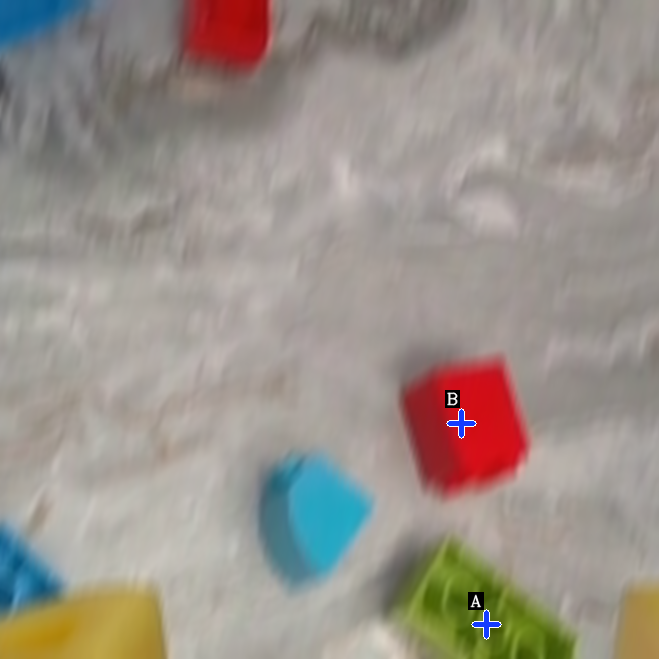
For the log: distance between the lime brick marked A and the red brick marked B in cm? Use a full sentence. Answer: A string stretched from the lime brick marked A to the red brick marked B would measure 7.3 centimetres.
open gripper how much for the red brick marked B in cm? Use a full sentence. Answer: Side to side, the width of the red brick marked B is about 4.3 centimetres.
